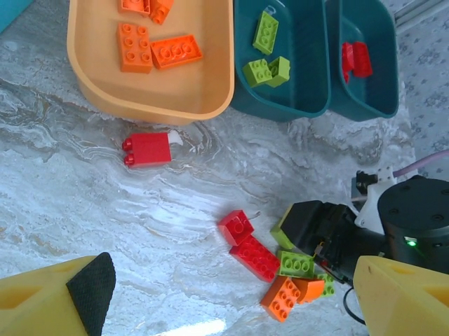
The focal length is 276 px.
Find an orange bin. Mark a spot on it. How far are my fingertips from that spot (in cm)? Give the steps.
Where the fingertips would meet: pixel (232, 271), depth ≈ 9.3 cm
Orange bin: pixel (154, 111), depth ≈ 25.5 cm
Forward = object depth - fingertip depth = 25.5 - 9.3 = 16.2 cm
Right of the fingertips ≈ -6.9 cm
Down from the fingertips ≈ -8.8 cm
Straight-line distance = √(forward² + right² + down²) = √(16.2² + (-6.9)² + (-8.8)²) = 19.7 cm
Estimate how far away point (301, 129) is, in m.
0.449
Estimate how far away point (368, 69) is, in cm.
53.7
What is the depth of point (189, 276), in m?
0.314
